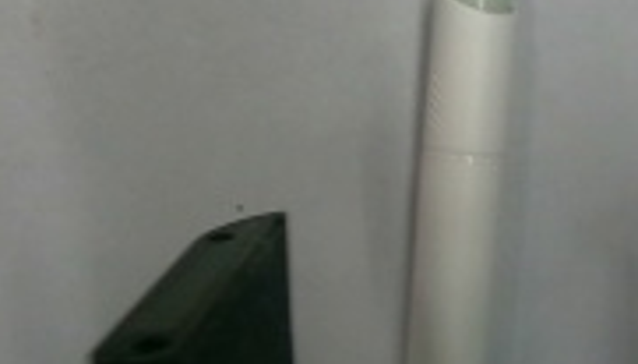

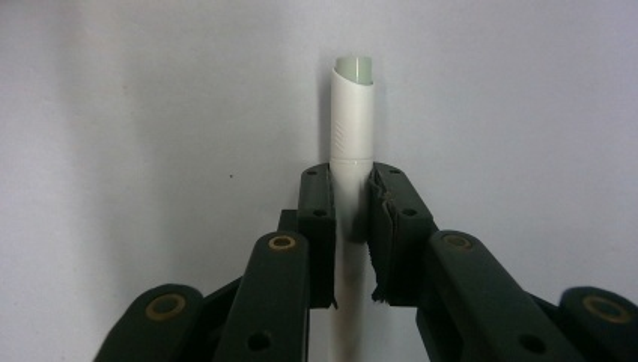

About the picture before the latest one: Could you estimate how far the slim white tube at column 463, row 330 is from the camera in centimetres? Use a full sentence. Along the camera's viewing axis, the slim white tube at column 463, row 330 is 12.3cm out.
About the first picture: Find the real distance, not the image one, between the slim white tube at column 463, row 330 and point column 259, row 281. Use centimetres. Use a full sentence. The estimated distance from point column 259, row 281 to the slim white tube at column 463, row 330 is 4.6cm.
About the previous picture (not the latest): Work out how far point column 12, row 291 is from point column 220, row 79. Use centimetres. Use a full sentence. From point column 12, row 291 to point column 220, row 79 it is 5.4cm.
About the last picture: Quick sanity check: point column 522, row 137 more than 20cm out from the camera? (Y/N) N
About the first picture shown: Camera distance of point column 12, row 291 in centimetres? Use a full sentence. The distance between the lens and point column 12, row 291 is 14.6cm.
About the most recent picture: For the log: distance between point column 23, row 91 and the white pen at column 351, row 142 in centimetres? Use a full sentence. The actual distance between point column 23, row 91 and the white pen at column 351, row 142 is close to 11.4cm.
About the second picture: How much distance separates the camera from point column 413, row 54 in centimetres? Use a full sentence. The estimated depth of point column 413, row 54 from the camera is 10.9cm.
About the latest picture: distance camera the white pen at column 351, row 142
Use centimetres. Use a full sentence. The range from the camera to the white pen at column 351, row 142 is 8.7cm.
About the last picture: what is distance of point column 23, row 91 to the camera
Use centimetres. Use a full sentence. Point column 23, row 91 has a depth from the camera of 11.1cm.
